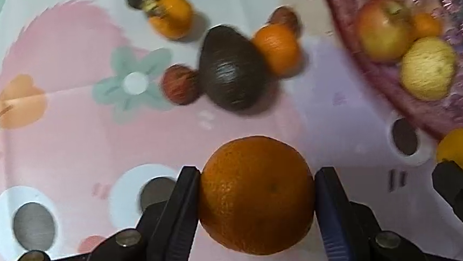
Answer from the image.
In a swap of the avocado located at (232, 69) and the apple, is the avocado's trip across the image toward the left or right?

right

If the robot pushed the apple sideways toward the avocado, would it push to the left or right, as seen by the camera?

left

